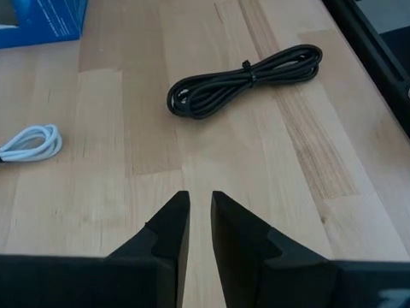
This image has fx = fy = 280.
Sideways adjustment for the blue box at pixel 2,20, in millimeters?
Looks like 206 millimeters left.
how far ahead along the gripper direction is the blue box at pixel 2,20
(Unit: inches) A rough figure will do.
About 10 inches, forward only.
